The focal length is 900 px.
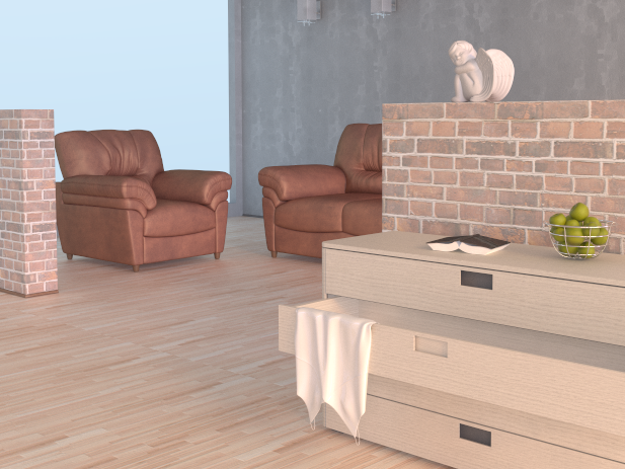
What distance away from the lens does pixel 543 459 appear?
2381mm

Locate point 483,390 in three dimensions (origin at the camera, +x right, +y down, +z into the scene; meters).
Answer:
(0.42, 0.38, 2.24)

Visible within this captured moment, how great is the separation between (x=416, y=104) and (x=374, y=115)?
4856 millimetres

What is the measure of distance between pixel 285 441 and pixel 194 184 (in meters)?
3.69

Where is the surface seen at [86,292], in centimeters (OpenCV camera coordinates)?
(-131, 33, 525)

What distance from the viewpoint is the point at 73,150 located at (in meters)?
6.27

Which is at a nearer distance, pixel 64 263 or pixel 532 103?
pixel 532 103

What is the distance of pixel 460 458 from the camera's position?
8.42ft

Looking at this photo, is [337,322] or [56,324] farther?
[56,324]

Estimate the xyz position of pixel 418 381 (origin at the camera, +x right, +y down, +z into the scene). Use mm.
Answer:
(278, 382, 2373)

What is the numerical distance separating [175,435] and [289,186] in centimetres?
357

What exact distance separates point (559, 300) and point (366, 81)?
19.2 feet

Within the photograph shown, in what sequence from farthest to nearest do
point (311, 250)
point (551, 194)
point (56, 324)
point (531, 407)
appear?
point (311, 250) > point (56, 324) > point (551, 194) > point (531, 407)

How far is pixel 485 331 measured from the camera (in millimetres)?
2631

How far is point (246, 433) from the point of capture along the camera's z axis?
9.60ft

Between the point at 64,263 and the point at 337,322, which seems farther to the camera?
the point at 64,263

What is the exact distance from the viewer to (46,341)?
4.11m

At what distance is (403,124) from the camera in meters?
3.15

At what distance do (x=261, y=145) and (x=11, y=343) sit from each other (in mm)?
5138

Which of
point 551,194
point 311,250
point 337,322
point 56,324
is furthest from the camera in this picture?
point 311,250

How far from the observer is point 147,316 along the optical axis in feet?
15.1

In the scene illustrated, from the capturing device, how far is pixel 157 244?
19.6 ft

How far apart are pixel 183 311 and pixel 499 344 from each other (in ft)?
8.02
